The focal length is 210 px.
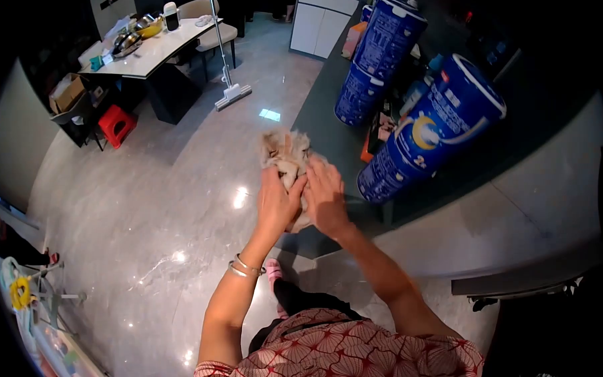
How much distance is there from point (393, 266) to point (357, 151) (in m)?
0.276

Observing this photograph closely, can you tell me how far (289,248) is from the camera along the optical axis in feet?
4.077

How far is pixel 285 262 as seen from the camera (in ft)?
4.018

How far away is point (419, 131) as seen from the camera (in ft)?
0.783

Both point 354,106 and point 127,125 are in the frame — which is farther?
point 127,125

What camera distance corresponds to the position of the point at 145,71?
72.8 cm

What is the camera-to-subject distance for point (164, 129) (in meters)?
1.401

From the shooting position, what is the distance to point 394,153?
0.303 meters

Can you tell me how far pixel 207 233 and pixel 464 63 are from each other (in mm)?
1399

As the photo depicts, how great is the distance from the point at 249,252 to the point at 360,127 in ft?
1.291

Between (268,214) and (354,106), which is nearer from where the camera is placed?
(268,214)

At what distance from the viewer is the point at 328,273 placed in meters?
1.204

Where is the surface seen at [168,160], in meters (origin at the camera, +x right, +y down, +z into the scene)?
(-1.023, -0.223, 1.329)

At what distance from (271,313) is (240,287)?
95.8 cm

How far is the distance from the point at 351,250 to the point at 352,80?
1.151 ft

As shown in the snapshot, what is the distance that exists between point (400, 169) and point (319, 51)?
7.382 ft

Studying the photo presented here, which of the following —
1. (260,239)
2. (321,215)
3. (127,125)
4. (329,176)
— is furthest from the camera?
(127,125)

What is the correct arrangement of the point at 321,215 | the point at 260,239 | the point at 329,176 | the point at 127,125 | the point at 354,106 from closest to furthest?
the point at 260,239 → the point at 321,215 → the point at 329,176 → the point at 354,106 → the point at 127,125

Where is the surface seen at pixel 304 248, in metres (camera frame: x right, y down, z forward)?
(0.016, 0.360, 1.198)

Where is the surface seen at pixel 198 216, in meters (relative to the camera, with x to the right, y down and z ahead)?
(-0.698, 0.186, 1.264)

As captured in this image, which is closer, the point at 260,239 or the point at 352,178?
the point at 260,239

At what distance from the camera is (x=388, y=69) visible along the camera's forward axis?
32.6 cm

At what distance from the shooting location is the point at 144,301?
2.951 feet
